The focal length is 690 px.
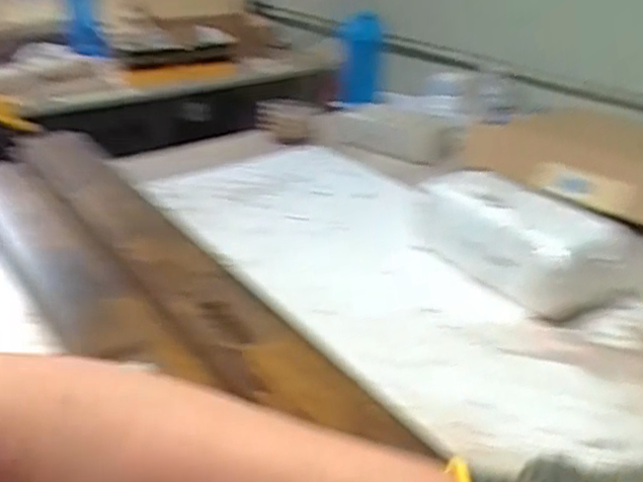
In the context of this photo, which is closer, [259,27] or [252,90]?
[252,90]

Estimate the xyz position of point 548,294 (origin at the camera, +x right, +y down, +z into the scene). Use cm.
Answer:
(25.6, 6.0, 77.1)

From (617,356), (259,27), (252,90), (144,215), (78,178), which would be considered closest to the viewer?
(617,356)

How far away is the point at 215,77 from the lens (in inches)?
80.32

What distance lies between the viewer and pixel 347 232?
105.1 cm

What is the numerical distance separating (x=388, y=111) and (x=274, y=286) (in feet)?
1.902

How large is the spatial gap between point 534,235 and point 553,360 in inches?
5.62

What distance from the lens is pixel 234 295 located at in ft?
2.312

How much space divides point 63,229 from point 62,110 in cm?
108.8

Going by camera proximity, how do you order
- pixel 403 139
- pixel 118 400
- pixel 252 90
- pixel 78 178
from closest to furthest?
pixel 118 400 < pixel 78 178 < pixel 403 139 < pixel 252 90

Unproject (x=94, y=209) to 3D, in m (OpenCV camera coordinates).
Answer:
(-0.304, -0.043, 0.939)

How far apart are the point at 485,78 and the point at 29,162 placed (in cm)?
98.1

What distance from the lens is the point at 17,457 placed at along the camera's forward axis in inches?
9.15

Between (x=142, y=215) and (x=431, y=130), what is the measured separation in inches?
26.43

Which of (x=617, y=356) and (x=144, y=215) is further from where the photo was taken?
(x=144, y=215)

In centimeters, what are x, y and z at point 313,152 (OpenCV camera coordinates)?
(-1.5, -17.1, 133.7)

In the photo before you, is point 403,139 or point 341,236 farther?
point 403,139

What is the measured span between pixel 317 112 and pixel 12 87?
911 millimetres

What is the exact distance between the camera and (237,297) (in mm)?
704

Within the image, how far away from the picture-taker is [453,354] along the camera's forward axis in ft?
2.434

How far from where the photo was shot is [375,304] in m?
0.844

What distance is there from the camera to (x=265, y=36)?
2543 millimetres

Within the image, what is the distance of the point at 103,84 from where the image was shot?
200.6cm
